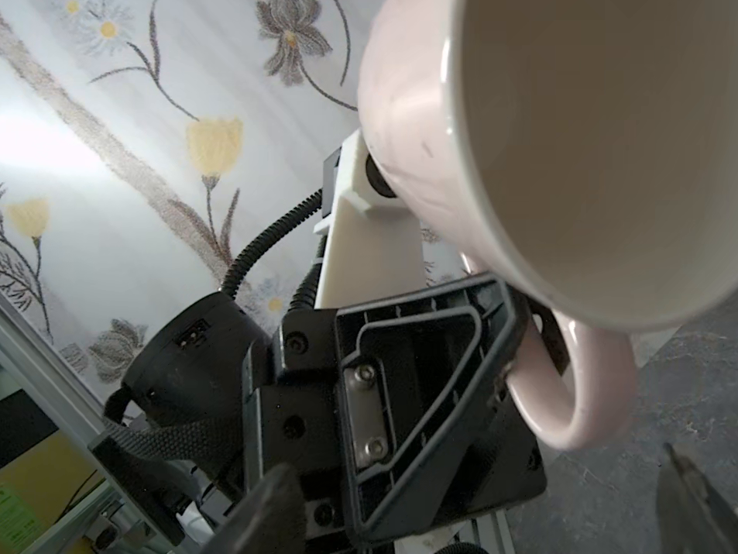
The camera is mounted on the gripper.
The spot at (454, 83) appears at a camera distance of 2.6 in.
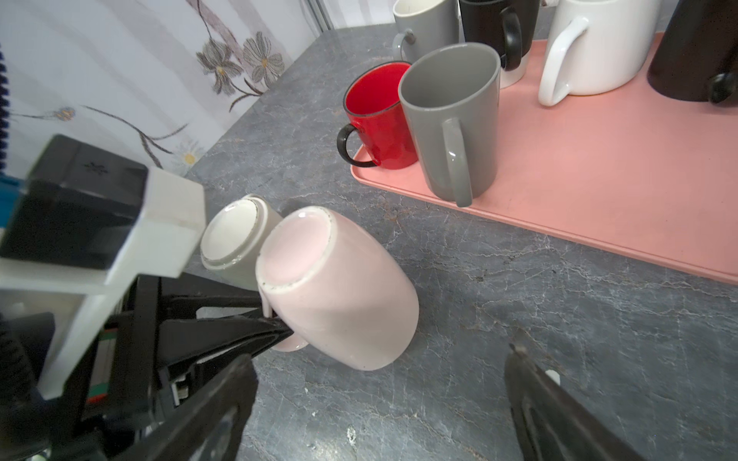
The mug at pixel (339, 295) appears at a camera distance of 5.4 in.
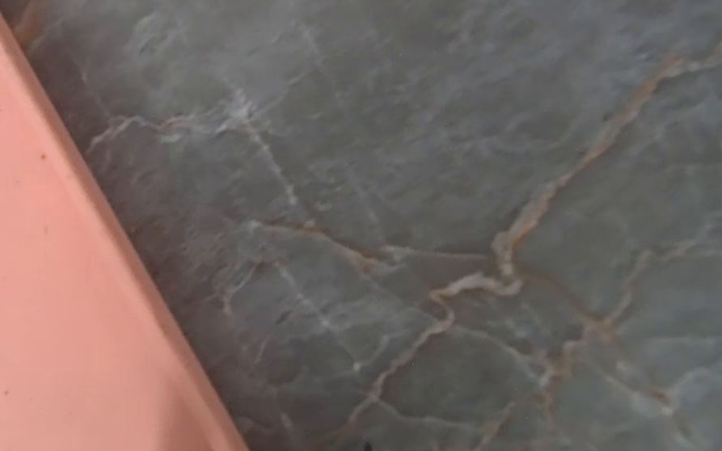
The spot at (188, 416) appears at a camera distance of 4.0 in.
